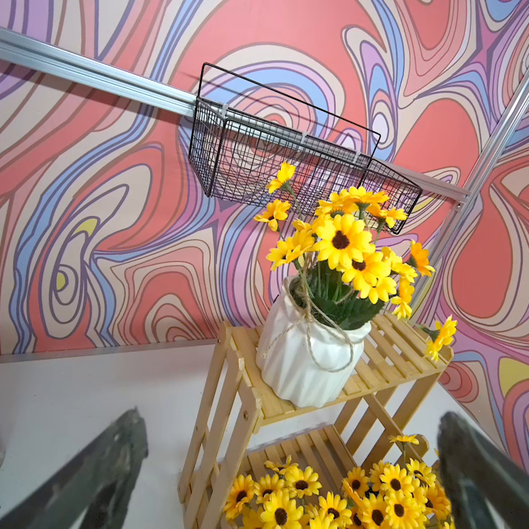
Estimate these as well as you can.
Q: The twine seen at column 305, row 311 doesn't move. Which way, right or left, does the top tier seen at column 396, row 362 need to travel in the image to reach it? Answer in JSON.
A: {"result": "left"}
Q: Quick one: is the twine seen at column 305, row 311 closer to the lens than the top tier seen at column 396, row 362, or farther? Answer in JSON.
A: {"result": "closer"}
